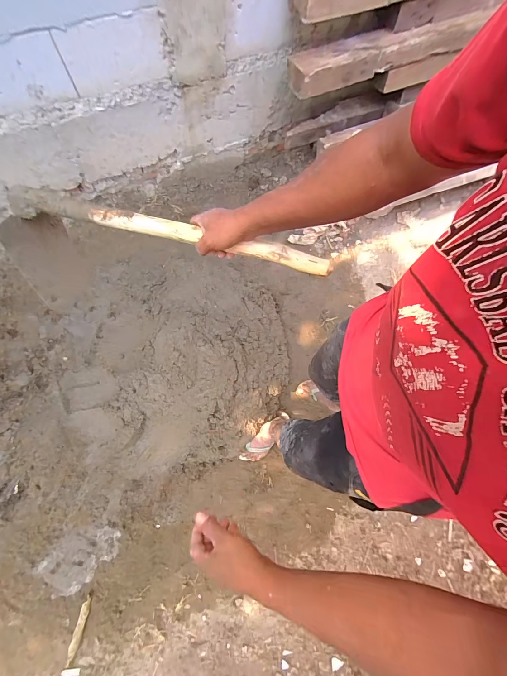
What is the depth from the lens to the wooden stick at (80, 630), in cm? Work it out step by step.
Edges: (89, 593), (68, 667)
Physical size across the view ≈ 27.2 cm
Apparent size = √((89 − 68)² + (667 − 593)²) = 77 px
Focal length ≈ 300 px
Distance from the camera = focal length × physical size / apparent size = 300 × 27.2 / 77 = 106.0 cm
